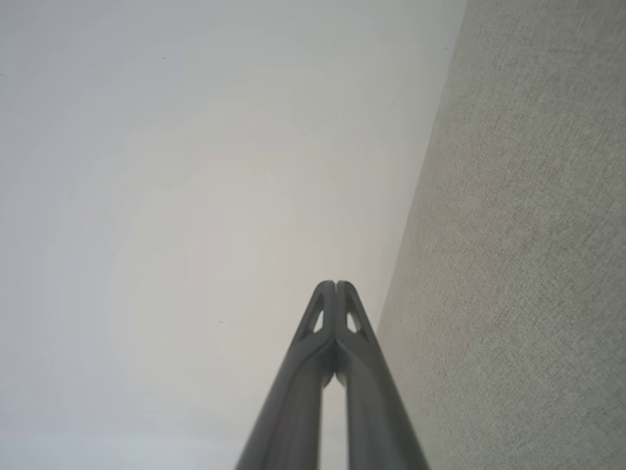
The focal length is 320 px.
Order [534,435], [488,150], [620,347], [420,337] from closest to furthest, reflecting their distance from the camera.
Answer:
[620,347] < [534,435] < [488,150] < [420,337]

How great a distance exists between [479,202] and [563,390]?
0.13 meters

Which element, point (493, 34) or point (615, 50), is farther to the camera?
point (493, 34)

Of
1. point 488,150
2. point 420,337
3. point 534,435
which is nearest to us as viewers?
point 534,435

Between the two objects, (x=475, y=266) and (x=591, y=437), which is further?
(x=475, y=266)

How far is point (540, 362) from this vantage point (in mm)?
161

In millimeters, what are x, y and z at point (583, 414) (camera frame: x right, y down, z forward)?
(123, 82, 135)

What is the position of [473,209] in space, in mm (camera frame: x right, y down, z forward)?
(120, -19, 235)

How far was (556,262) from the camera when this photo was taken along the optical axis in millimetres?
154

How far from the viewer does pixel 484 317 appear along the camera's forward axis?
0.696 ft

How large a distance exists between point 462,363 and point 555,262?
0.387 feet

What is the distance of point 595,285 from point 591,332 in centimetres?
2.1

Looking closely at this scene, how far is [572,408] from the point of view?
0.14 meters

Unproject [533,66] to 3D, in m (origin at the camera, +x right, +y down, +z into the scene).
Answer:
(0.130, -0.100, 0.179)

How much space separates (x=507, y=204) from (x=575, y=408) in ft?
0.38

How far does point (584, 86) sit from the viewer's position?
14.2 cm

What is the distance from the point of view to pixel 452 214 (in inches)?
10.64

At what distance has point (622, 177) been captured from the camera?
0.12 m

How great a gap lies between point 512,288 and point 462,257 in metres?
0.06

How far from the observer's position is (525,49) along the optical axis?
0.19m

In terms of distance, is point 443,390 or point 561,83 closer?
point 561,83

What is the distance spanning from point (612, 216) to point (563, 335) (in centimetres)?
6.2

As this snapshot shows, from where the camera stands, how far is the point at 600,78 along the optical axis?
0.435 feet
